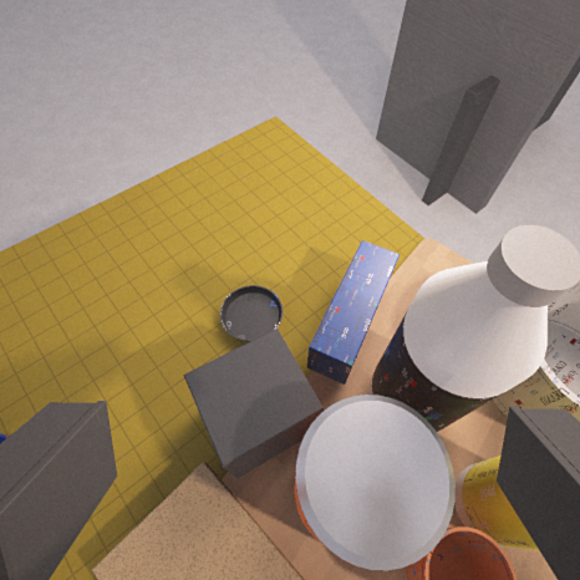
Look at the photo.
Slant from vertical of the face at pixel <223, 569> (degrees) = 90°
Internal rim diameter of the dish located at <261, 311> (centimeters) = 5.1 cm
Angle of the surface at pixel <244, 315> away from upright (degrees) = 90°
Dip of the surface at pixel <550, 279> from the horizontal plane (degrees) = 0°
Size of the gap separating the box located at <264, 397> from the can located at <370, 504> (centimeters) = 0.7 cm
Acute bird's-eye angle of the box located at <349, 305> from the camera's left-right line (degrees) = 64°
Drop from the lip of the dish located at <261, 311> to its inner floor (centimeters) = 0.7 cm
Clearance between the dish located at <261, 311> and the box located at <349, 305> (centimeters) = 3.6 cm
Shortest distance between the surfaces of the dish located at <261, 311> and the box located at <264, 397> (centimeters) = 2.5 cm
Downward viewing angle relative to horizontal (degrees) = 59°
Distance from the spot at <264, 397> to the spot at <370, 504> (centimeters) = 8.7 cm
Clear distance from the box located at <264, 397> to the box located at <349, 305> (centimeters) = 1.8 cm
